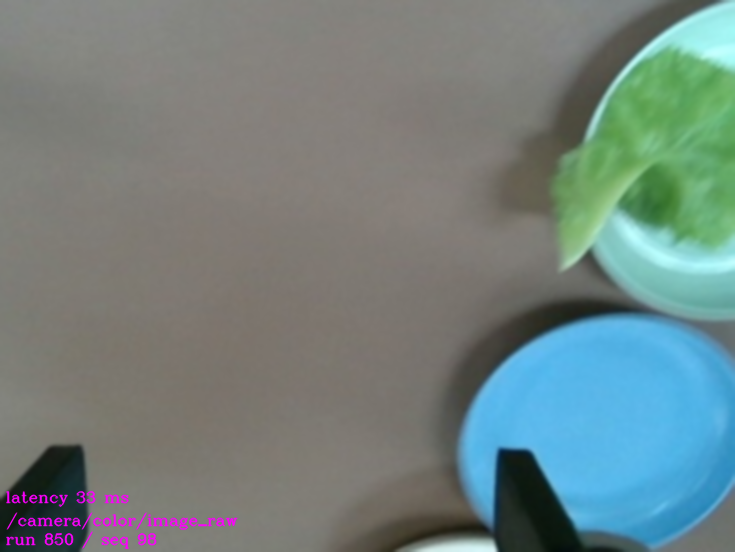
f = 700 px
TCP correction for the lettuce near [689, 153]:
Right by 22.2 cm and up by 8.3 cm.
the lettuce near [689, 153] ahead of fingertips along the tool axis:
25.7 cm.
